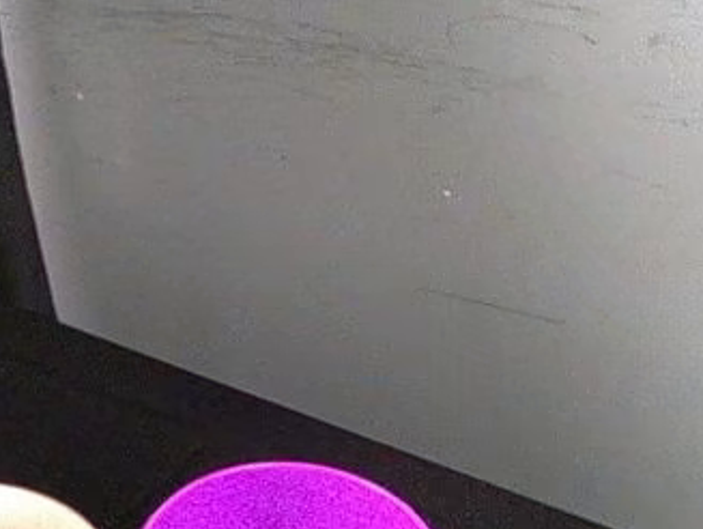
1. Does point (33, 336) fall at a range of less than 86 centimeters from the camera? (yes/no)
Yes
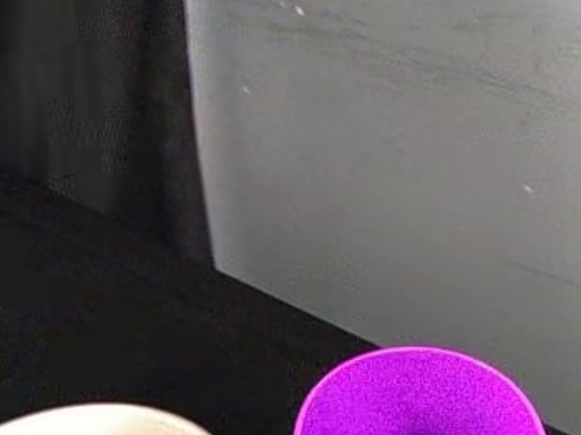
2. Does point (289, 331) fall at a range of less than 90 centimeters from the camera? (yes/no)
Yes
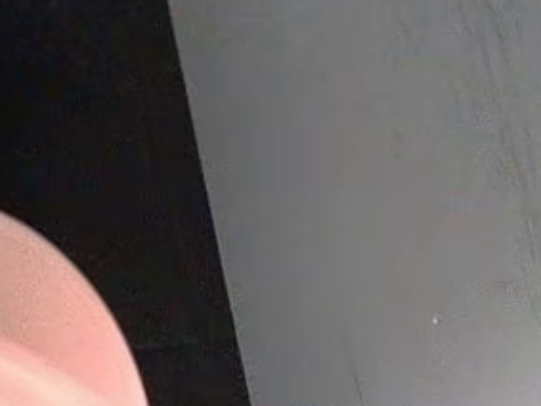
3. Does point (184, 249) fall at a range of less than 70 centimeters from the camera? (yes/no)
Yes
